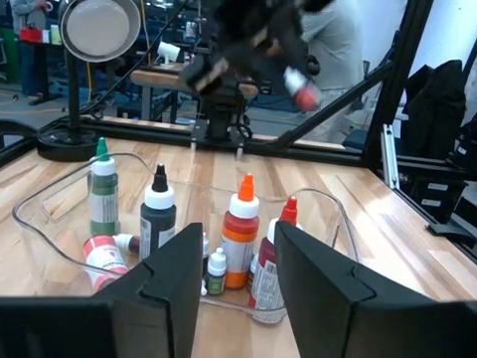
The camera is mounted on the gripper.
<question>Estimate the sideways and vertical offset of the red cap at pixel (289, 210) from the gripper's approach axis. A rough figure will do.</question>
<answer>53 mm to the right / 57 mm down</answer>
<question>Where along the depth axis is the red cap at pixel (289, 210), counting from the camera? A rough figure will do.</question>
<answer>266 mm</answer>
